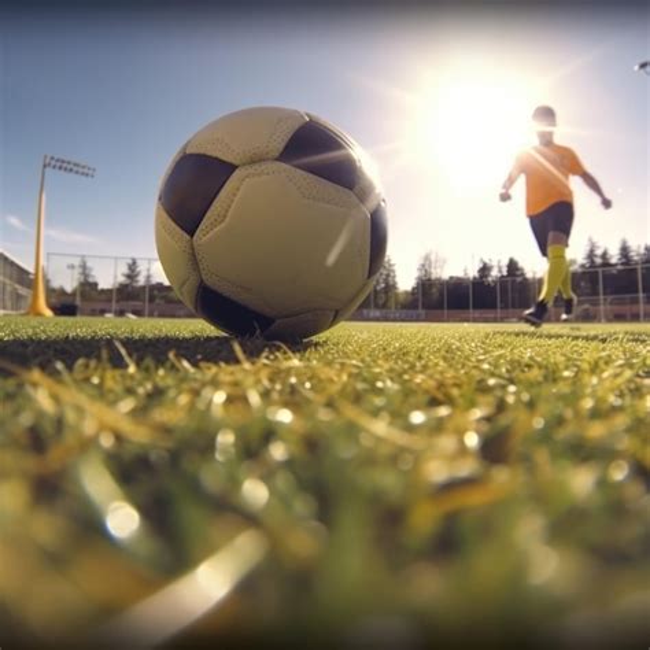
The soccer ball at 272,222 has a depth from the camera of 73.2 cm.
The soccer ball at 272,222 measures 22.0 cm across.
